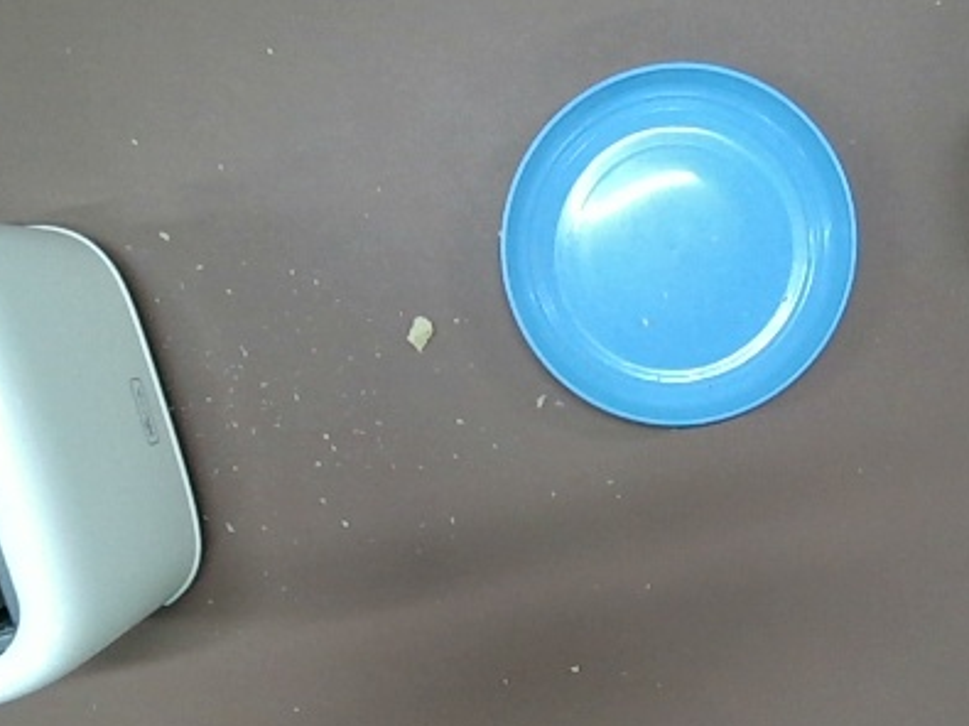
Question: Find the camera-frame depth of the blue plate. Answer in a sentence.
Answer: The z-distance from the camera to the blue plate is 21.2 inches.

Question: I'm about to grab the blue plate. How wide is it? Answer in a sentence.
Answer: The width across the blue plate works out to 7.8 inches.

